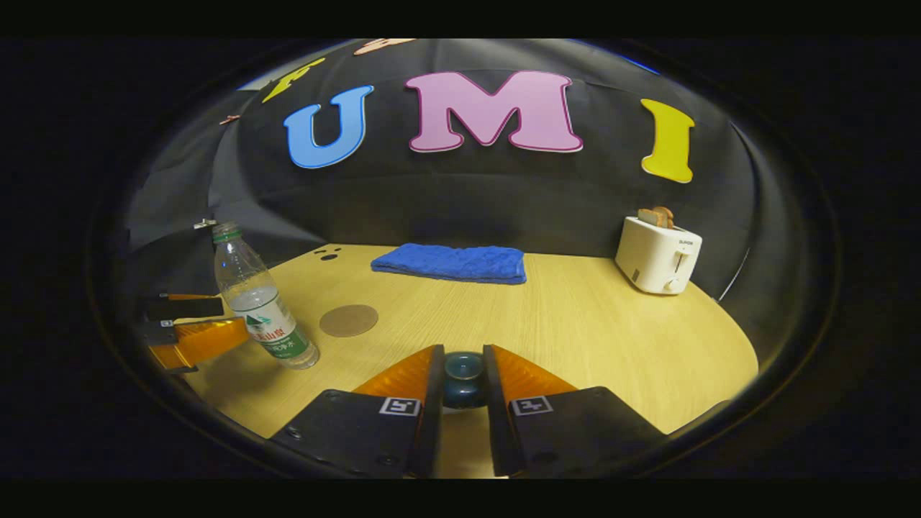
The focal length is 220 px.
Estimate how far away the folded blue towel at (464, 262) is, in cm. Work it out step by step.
Real span ≈ 33.4 cm
Edges: (376, 258), (524, 266)
Apparent span = √((524 − 376)² + (266 − 258)²) = 148 px
Depth = focal length × real span / apparent span = 220 × 33.4 / 148 = 49.6 cm
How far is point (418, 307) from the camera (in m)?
0.35
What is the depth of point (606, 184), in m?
0.38
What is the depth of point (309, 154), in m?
0.40
